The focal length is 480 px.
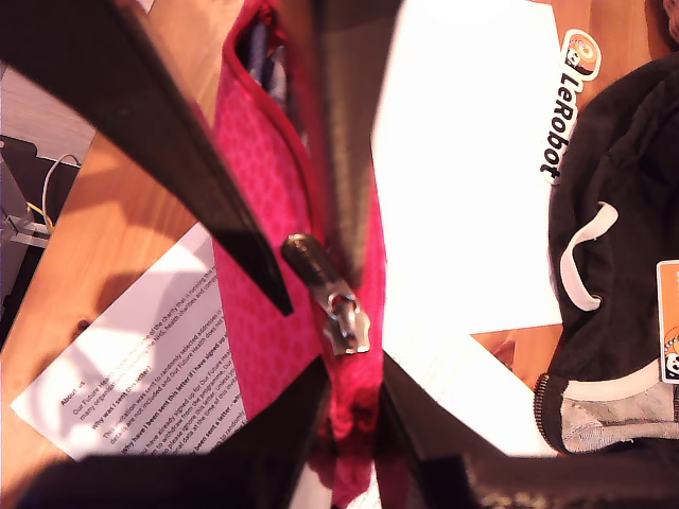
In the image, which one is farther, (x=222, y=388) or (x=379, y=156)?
(x=379, y=156)

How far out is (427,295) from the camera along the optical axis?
1.141 ft

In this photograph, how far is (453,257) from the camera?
363 millimetres

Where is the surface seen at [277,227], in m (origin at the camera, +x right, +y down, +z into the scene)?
(-0.019, -0.008, 0.134)

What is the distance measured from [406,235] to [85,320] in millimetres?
215

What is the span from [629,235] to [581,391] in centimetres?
14.4

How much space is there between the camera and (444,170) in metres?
0.379

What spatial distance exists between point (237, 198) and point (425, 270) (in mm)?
268

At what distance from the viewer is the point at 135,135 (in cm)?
8.5

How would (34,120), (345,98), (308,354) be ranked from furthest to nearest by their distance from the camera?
1. (34,120)
2. (308,354)
3. (345,98)

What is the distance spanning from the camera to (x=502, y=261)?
0.376 metres

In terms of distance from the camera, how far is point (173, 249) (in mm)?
299

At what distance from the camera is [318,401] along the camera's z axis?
0.096 m

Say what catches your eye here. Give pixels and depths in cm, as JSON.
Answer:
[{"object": "zipper", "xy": [310, 260], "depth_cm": 10.9}]

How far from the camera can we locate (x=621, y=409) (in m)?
0.365

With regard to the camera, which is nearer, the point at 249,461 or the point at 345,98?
the point at 249,461

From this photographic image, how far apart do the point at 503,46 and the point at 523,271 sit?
20.7 cm

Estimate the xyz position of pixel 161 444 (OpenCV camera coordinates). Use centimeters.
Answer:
(-10.4, 10.6, 27.2)
